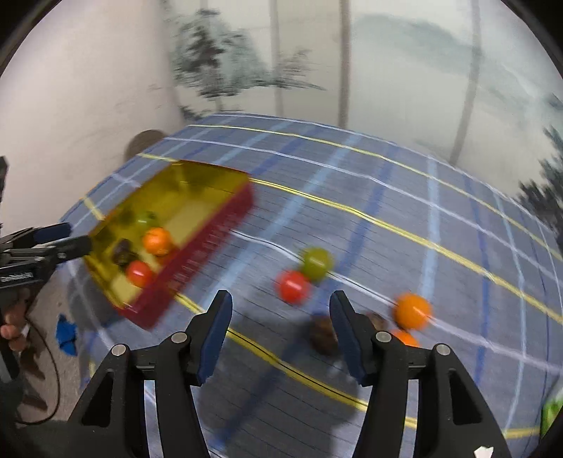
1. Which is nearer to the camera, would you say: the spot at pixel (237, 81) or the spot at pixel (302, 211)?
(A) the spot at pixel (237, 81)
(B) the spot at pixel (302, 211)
B
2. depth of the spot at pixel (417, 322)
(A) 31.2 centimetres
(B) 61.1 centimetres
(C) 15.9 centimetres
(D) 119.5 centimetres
C
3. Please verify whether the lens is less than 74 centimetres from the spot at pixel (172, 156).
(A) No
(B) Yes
B
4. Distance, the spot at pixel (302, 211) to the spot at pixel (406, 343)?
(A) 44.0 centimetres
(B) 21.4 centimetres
B
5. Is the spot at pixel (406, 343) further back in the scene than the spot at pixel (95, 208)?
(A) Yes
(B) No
B
